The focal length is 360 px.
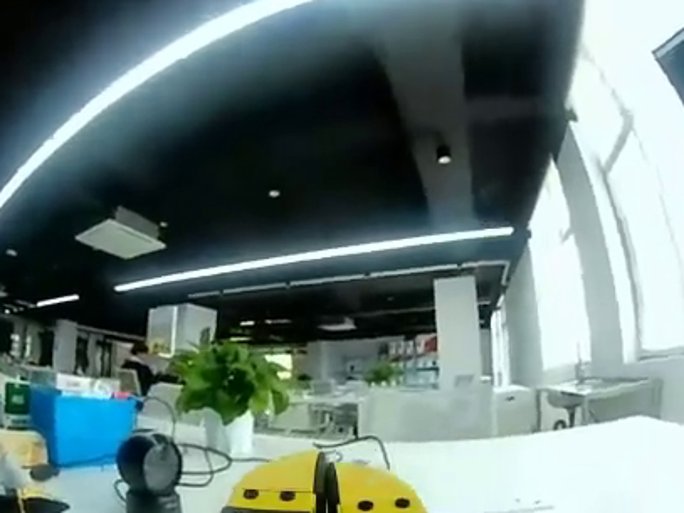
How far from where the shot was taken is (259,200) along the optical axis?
11.481ft

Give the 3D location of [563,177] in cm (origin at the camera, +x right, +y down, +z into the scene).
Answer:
(179.4, -68.0, 245.5)

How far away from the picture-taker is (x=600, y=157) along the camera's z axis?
1.856 meters

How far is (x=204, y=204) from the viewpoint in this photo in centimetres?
348.0

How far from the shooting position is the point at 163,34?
173.4cm

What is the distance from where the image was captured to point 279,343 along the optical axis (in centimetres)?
546.5

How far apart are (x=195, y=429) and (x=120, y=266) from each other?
14.519 ft

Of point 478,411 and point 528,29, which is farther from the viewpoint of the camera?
point 528,29

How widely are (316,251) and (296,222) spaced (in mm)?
560

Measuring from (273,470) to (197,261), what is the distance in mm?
4904

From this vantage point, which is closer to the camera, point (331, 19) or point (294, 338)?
point (331, 19)

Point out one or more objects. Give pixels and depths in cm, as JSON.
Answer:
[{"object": "blue box", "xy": [88, 423], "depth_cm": 53.0}, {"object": "potted plant", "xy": [226, 379], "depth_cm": 83.4}]

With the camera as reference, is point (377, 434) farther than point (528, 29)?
No

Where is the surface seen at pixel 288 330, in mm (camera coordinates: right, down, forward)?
(-860, 1176, 5575)

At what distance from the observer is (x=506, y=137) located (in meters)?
2.692

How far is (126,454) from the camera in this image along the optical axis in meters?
0.338

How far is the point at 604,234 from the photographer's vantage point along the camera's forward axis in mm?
1826

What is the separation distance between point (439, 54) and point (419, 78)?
9.30 inches
